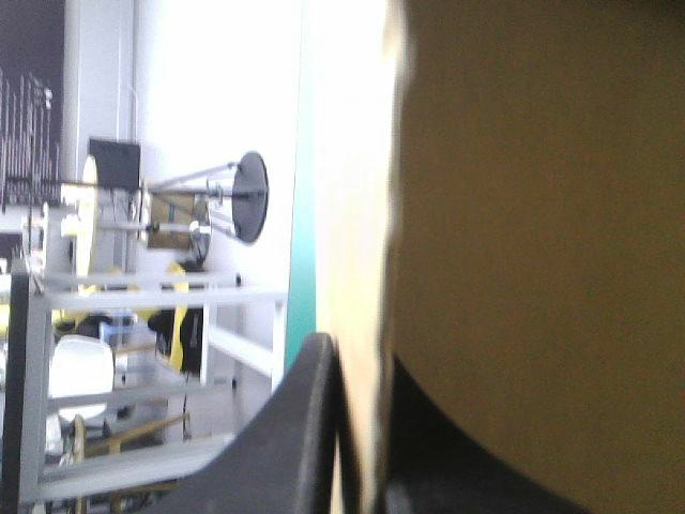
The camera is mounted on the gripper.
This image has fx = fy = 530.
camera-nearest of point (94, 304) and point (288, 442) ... point (288, 442)
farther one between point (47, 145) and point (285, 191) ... point (47, 145)
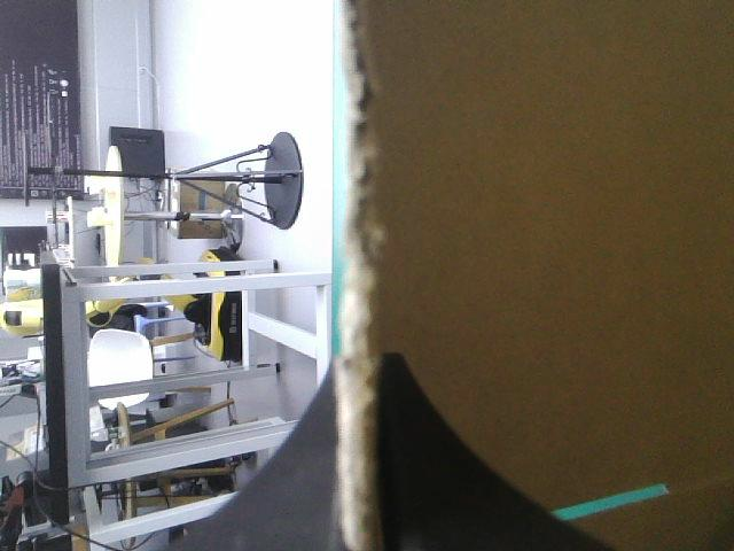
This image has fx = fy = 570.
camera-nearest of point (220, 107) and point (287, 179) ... point (287, 179)
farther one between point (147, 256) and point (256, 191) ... point (147, 256)
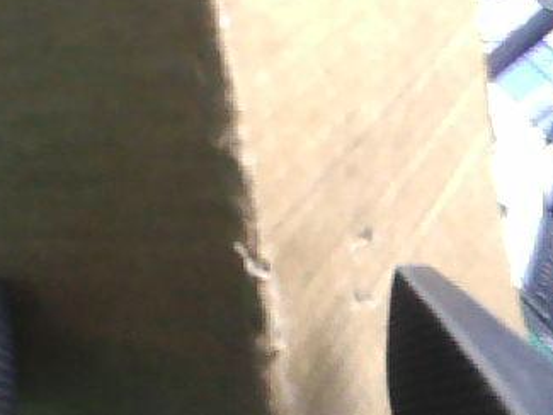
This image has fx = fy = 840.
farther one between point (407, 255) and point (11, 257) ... point (407, 255)
